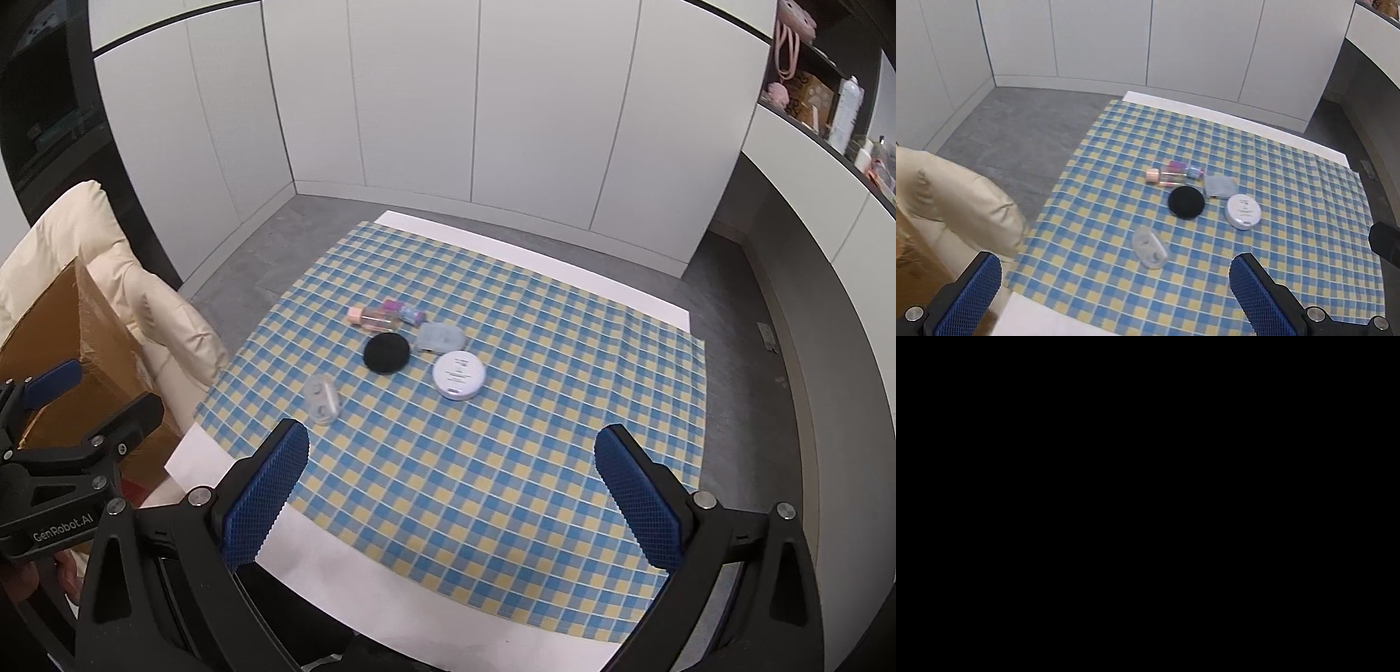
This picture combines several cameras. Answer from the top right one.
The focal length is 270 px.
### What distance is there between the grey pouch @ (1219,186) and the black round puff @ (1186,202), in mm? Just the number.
60

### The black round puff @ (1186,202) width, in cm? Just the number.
5.2

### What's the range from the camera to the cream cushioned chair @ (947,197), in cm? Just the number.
32.8

